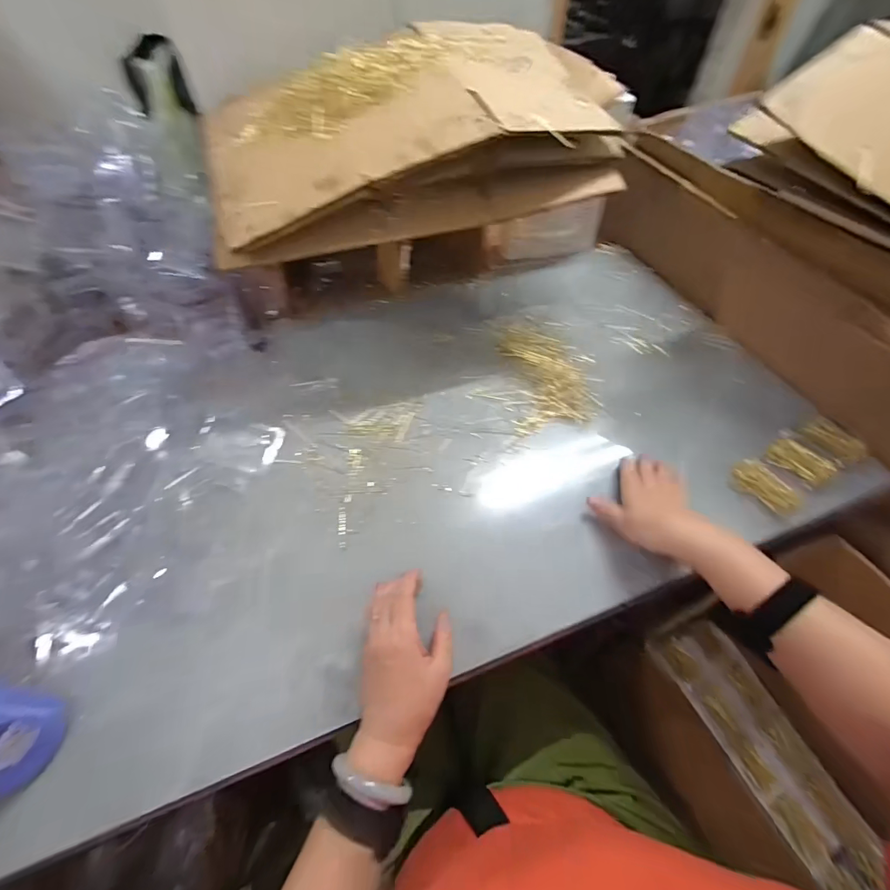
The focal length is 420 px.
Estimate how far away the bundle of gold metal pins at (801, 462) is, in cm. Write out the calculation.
Edge pixels: (770, 445), (830, 479)
Actual span ≈ 8.7 cm
Span in pixels = √((830 - 770)² + (479 - 445)²) = 69 px
Depth = focal length · actual span / span in pixels = 420 · 8.7 / 69 = 53.0 cm
